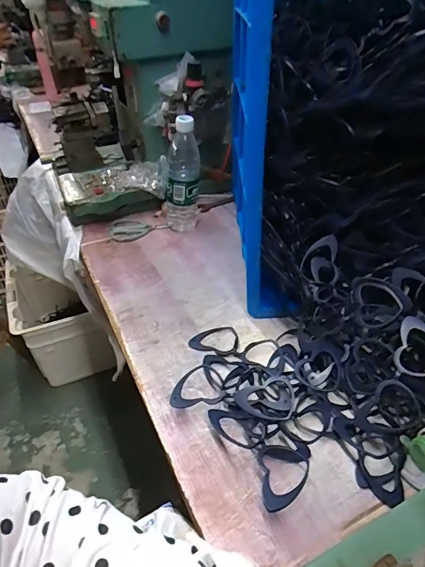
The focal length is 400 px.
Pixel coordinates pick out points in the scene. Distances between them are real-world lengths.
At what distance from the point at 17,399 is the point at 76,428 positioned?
0.258 metres

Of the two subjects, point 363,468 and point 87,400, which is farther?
point 87,400

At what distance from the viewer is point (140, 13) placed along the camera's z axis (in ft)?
2.305

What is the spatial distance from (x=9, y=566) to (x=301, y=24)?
0.670 metres

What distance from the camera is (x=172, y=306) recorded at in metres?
0.684

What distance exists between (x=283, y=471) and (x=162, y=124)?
680 mm

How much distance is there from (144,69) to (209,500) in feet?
2.447

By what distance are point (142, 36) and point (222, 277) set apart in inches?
18.16

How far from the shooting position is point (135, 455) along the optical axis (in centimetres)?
126.6

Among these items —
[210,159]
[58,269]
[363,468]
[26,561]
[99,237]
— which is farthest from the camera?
[58,269]

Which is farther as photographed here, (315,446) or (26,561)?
(315,446)

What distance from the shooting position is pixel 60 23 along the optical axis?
779 millimetres

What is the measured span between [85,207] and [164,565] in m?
0.702

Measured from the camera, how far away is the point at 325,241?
0.578 meters

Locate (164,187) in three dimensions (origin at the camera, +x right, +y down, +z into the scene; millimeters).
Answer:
(-105, -207, 874)

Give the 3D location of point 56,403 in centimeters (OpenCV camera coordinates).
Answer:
(-54.2, 41.8, 140.5)

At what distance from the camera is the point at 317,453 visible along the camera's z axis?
18.86 inches

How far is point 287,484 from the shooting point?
453mm

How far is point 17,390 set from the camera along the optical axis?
1410 mm

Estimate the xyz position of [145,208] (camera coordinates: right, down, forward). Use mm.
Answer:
(-151, -169, 914)

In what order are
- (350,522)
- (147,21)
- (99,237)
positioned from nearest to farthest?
(350,522) < (147,21) < (99,237)

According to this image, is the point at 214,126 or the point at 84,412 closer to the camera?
the point at 214,126

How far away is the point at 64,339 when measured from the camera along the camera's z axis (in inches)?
51.16
